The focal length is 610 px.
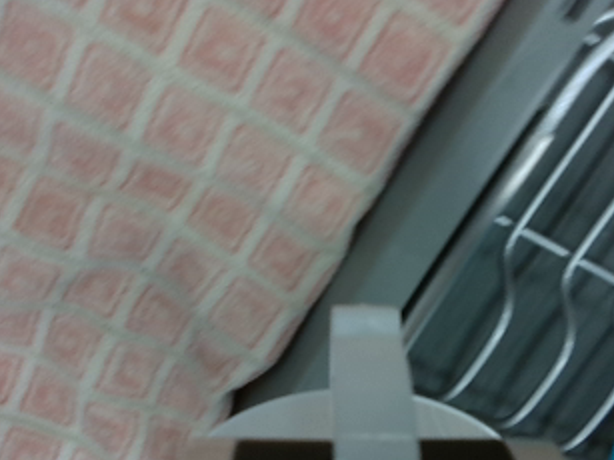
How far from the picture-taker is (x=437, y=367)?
0.292 metres

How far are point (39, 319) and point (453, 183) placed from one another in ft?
0.448

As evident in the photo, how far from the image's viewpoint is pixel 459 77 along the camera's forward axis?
17.1 cm

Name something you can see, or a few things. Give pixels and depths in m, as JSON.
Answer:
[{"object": "cloth", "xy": [169, 195], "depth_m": 0.183}]

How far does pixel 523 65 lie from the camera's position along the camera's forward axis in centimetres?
15.5

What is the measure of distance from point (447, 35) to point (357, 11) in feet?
0.081

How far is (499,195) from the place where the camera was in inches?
6.49

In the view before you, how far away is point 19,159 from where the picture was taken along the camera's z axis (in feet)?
0.578

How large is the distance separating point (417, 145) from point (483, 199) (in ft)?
0.083

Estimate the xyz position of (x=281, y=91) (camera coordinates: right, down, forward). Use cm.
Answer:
(-0.7, -3.9, 17.1)

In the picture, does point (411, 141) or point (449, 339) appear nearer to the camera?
point (411, 141)

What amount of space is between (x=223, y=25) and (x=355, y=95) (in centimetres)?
4.0

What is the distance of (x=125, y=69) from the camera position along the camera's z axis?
0.166 m

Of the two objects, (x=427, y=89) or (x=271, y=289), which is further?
(x=271, y=289)

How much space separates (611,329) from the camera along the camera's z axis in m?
0.294

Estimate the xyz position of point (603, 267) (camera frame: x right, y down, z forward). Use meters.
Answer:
(0.136, 0.017, 0.281)

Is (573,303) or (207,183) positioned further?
(573,303)

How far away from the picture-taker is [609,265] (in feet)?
0.923
